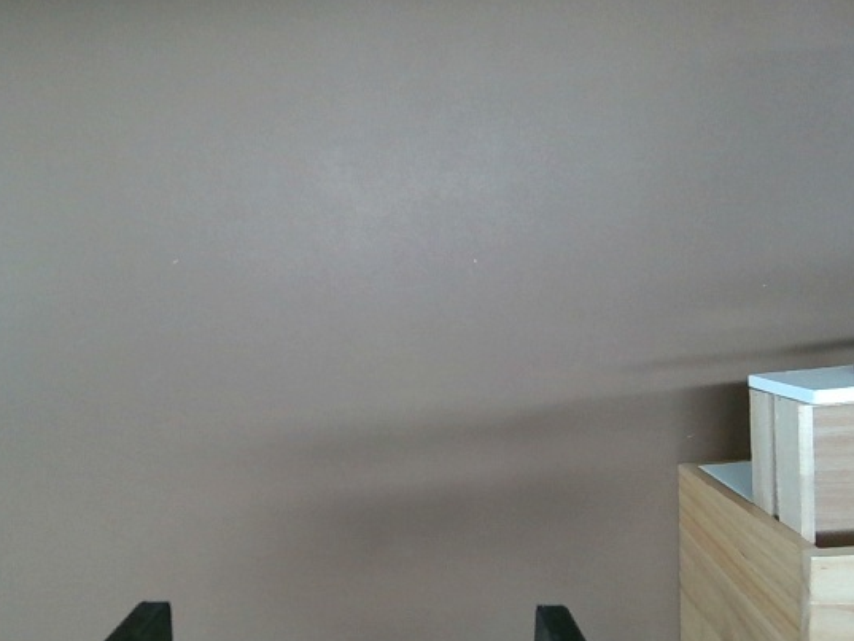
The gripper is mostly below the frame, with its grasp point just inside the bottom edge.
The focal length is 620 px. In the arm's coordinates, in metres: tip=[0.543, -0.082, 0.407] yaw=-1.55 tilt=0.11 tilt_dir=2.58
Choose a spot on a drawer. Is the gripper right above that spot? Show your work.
Drawer: at (837, 450)
Where the gripper would land: (411, 371)
Offset right in the picture ≈ 0.277 m
Offset up in the picture ≈ -0.027 m
Picture right, in the arm's axes = (cos(yaw), sin(yaw)) = (cos(-1.55), sin(-1.55)) = (0.021, -1.000)
Picture up, in the arm's axes = (-sin(yaw), cos(yaw)) = (1.000, 0.021)
Move = offset right * picture right + offset up * picture up = 0.277 * (0.021, -1.000) + (-0.027) * (1.000, 0.021) = (-0.021, -0.278) m
Target = tip + move = (0.543, -0.082) + (-0.021, -0.278) = (0.522, -0.360) m
Length of the move = sqrt((-0.021)^2 + (-0.278)^2) = 0.279 m
Lined up (within 0.02 m)? 0.279 >= 0.02, so no
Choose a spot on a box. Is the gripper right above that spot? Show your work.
Box: at (772, 617)
Where the gripper would land: (411, 371)
Offset right in the picture ≈ 0.250 m
Offset up in the picture ≈ -0.146 m
Picture right, in the arm's axes = (cos(yaw), sin(yaw)) = (cos(-1.55), sin(-1.55)) = (0.021, -1.000)
Picture up, in the arm's axes = (-sin(yaw), cos(yaw)) = (1.000, 0.021)
Move = offset right * picture right + offset up * picture up = 0.250 * (0.021, -1.000) + (-0.146) * (1.000, 0.021) = (-0.141, -0.253) m
Target = tip + move = (0.543, -0.082) + (-0.141, -0.253) = (0.402, -0.335) m
Length of the move = sqrt((-0.141)^2 + (-0.253)^2) = 0.290 m
Lined up (within 0.02 m)? 0.290 >= 0.02, so no
